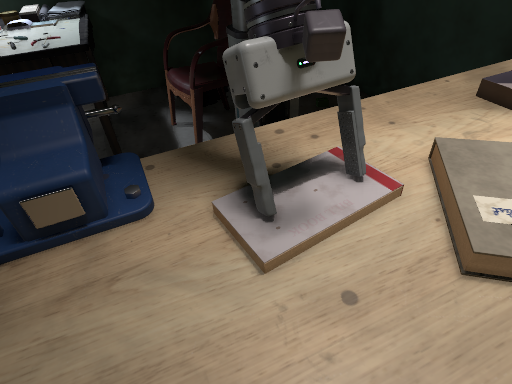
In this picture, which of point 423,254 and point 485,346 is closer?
point 485,346

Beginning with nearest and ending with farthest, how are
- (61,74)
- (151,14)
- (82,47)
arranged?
(61,74) → (82,47) → (151,14)

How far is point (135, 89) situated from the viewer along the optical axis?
119.41 inches

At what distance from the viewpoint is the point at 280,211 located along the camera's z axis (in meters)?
0.322

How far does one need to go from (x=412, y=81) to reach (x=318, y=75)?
234.1 centimetres

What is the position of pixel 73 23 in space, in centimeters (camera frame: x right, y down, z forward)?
(-109.1, -100.7, 194.8)

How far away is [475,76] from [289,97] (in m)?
0.514

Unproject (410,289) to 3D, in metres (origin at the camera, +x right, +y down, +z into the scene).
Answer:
(0.126, 0.079, 0.265)

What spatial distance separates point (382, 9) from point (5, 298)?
2708 millimetres

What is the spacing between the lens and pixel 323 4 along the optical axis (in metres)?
2.887

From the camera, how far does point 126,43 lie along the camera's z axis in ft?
9.163

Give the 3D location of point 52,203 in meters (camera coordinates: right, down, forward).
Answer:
(-0.184, 0.010, 0.295)

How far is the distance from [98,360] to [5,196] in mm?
163

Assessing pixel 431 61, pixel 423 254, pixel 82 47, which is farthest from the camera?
pixel 431 61

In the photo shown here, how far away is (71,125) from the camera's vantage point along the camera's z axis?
33.2 cm

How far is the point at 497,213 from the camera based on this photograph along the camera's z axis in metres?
0.285

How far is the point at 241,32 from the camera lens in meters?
0.862

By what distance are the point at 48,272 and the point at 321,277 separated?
0.811 ft

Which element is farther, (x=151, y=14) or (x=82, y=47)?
(x=151, y=14)

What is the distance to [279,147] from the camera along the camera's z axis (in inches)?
17.54

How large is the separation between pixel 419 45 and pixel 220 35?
130.9 cm

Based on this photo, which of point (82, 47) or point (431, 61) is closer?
point (82, 47)

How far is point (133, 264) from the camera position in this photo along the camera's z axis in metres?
0.301
